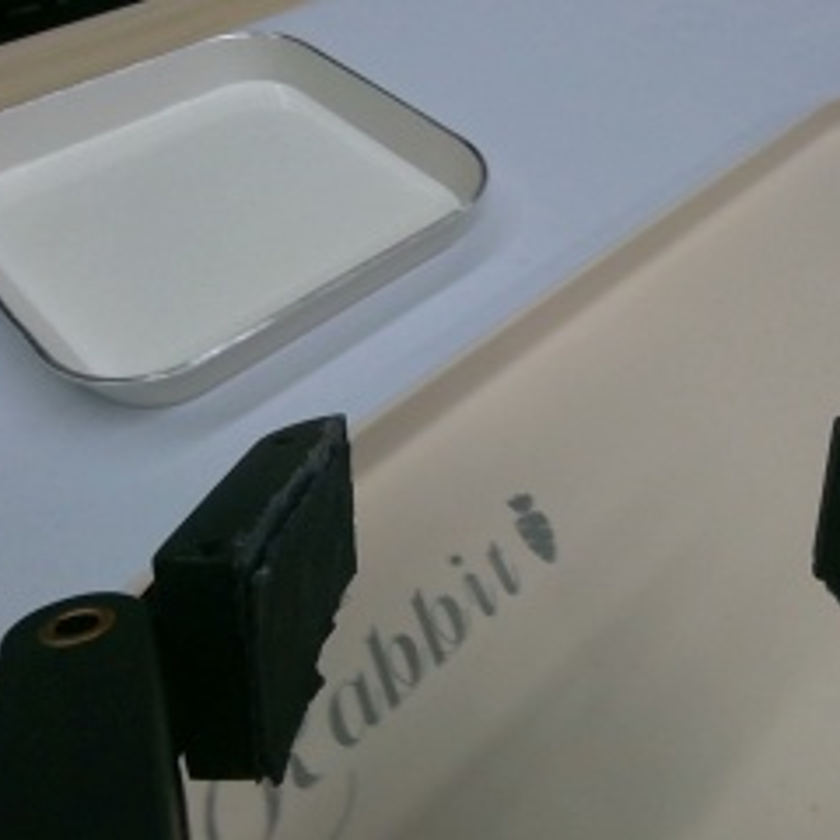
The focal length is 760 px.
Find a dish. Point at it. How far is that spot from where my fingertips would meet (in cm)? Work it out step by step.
Where the fingertips would meet: at (586, 470), depth ≈ 11.4 cm
Dish: at (201, 211), depth ≈ 27.5 cm
Forward = object depth − fingertip depth = 27.5 − 11.4 = 16.1 cm
Right of the fingertips ≈ -12.6 cm
Down from the fingertips ≈ -8.3 cm
Straight-line distance = √(forward² + right² + down²) = √(16.1² + (-12.6)² + (-8.3)²) = 22.1 cm
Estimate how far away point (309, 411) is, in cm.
22.4
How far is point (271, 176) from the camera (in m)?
0.289
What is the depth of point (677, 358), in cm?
23.7
